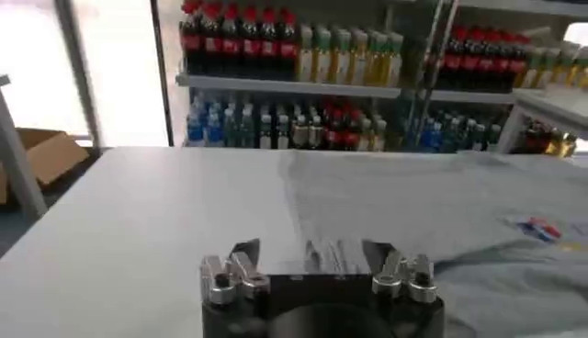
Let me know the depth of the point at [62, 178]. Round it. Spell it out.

one hundred sixty-five centimetres

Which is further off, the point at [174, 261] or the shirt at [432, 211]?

the shirt at [432, 211]

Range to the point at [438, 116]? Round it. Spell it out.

one hundred forty-two centimetres

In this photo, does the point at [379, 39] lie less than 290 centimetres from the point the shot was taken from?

yes

